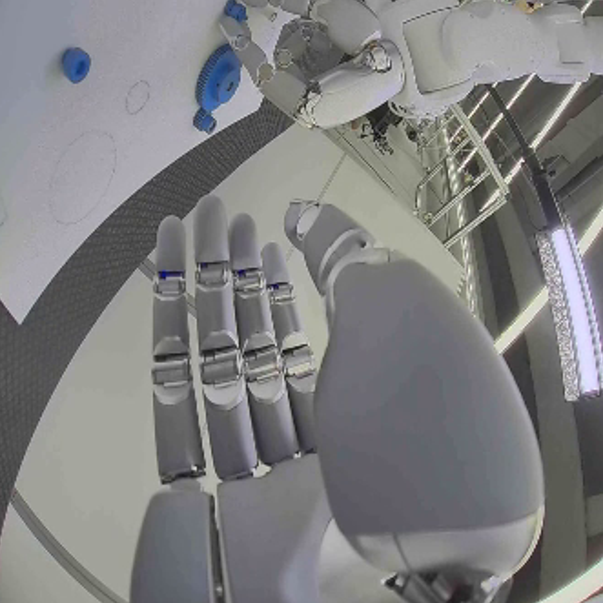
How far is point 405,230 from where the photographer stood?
1.433m

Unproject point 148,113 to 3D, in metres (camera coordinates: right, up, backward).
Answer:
(-0.133, 0.124, -0.167)

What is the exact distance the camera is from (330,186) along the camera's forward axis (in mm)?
1353

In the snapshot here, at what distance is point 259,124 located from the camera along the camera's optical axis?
16.79 inches

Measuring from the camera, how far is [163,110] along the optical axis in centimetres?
18.0

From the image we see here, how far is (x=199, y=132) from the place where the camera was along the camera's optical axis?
26.4 cm

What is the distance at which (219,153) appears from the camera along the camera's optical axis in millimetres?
357

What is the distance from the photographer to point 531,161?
0.467 metres

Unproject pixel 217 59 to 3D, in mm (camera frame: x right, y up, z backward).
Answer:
(-86, 180, -185)

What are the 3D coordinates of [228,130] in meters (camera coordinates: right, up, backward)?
(-0.115, 0.202, -0.331)

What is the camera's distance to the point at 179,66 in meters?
0.160

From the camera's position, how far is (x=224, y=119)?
0.980ft
